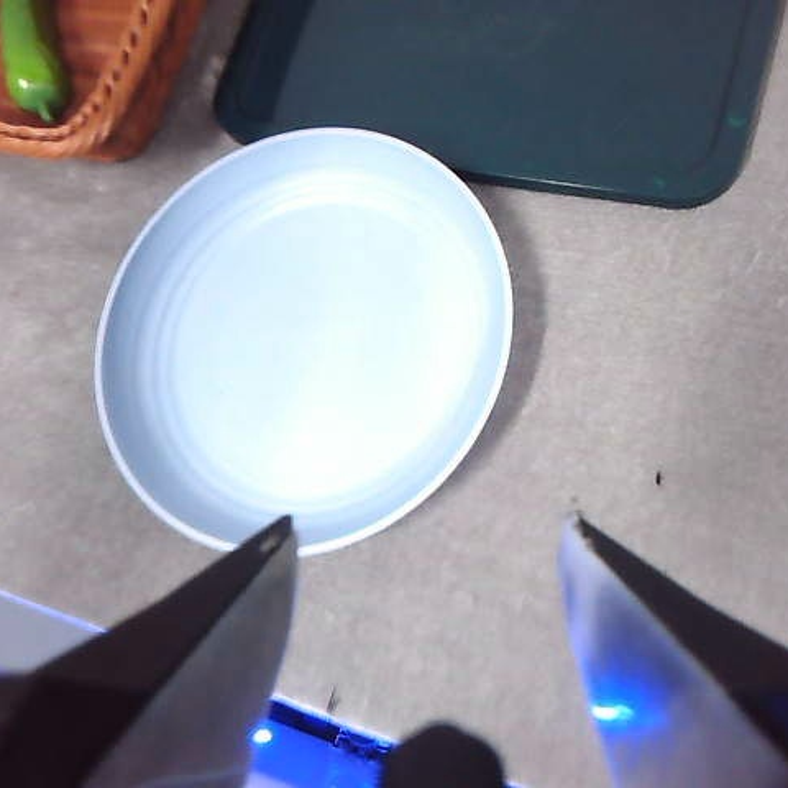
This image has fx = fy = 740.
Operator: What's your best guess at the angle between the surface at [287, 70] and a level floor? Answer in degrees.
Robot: 2°.
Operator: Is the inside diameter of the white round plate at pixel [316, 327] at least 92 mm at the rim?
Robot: Yes.
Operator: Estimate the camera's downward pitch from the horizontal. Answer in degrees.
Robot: 68°.
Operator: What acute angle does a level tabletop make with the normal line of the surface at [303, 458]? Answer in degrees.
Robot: 89°.
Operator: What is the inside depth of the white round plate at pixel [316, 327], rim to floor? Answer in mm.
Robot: 25 mm.
